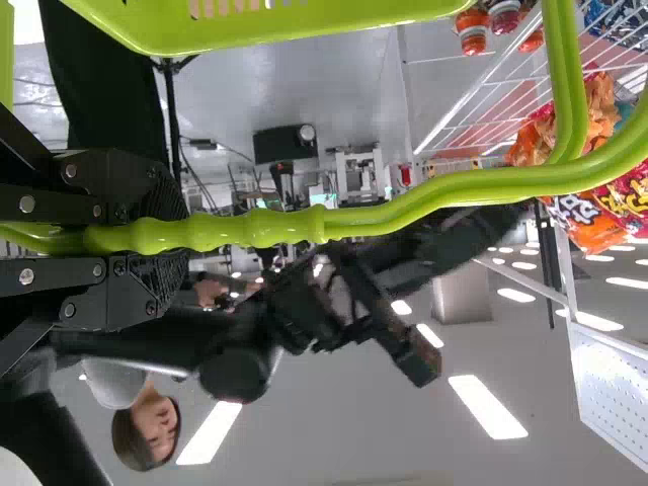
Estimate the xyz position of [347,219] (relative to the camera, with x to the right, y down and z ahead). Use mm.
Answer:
(10, -8, 157)

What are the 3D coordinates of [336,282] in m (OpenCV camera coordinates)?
(0.012, 0.040, 0.363)

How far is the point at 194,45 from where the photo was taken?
305mm

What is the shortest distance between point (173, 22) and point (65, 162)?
0.220 metres

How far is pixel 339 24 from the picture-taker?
28.8 cm

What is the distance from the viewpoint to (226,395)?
388mm

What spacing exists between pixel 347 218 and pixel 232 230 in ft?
0.147

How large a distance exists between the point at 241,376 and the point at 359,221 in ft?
0.915

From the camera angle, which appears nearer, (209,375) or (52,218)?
(52,218)

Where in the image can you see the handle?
[406,207]

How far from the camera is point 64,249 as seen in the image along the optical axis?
0.137 meters

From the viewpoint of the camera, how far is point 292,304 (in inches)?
14.78

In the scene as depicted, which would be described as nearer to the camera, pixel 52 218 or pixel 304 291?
pixel 52 218

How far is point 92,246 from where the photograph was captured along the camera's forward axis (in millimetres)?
139

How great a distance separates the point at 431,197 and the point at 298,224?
0.172 feet

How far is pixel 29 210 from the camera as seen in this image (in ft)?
0.375

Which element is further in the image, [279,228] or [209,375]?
[209,375]

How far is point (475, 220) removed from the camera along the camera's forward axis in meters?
0.313
